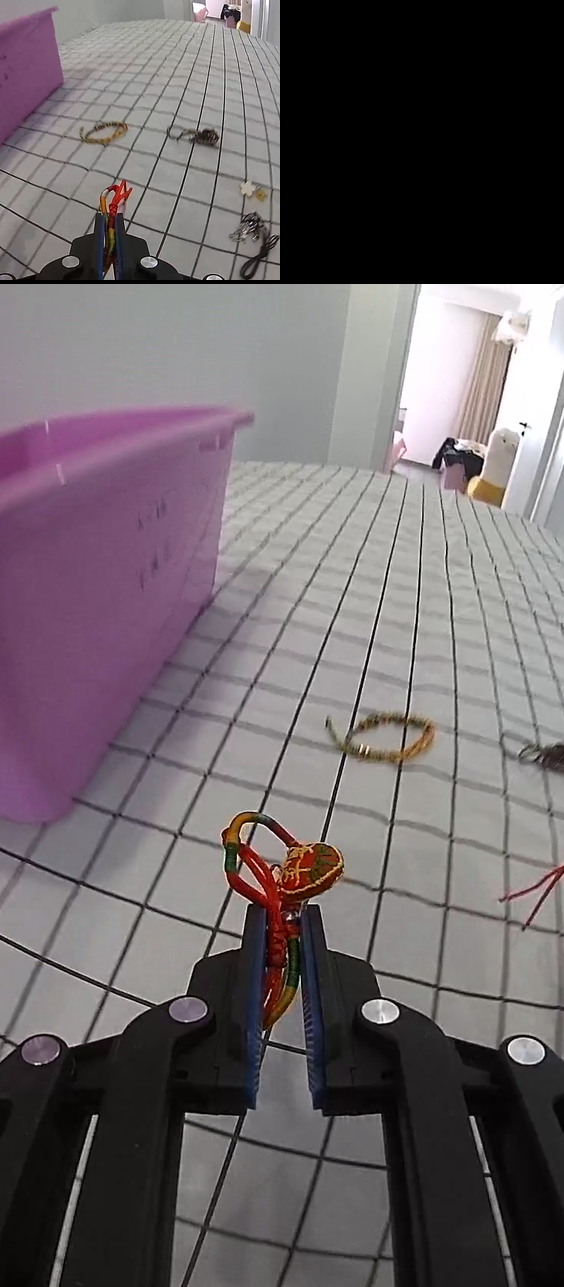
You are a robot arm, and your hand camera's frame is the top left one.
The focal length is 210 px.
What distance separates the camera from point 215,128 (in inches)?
12.29

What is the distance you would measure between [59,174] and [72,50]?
56.1 centimetres

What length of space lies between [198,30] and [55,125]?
74.3 centimetres

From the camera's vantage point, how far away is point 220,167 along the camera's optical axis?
255 millimetres

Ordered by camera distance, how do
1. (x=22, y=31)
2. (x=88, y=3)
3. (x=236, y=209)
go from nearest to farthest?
(x=236, y=209) < (x=22, y=31) < (x=88, y=3)

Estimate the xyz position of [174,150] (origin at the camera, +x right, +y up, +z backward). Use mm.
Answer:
(45, -14, -278)

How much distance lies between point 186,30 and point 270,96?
53.5 centimetres

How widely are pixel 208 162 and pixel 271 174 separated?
0.09 meters

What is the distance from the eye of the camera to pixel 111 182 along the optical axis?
0.800 feet

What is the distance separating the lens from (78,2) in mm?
750

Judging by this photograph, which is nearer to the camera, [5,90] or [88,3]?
[5,90]

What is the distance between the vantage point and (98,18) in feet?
3.00

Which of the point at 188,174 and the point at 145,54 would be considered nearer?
the point at 188,174

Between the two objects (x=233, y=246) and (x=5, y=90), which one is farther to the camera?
(x=5, y=90)

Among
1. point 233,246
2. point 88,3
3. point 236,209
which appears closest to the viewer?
point 233,246

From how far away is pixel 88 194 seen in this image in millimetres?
232

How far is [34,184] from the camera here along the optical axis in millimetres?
247

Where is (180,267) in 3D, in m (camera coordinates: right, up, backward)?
(0.042, -0.116, -0.168)

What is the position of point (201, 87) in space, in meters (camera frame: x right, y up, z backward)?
(0.124, 0.107, -0.405)

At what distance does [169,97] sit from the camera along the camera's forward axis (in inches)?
14.81

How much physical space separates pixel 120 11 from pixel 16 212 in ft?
4.04

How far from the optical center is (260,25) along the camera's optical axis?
1.79m

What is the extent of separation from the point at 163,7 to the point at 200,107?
1.94m
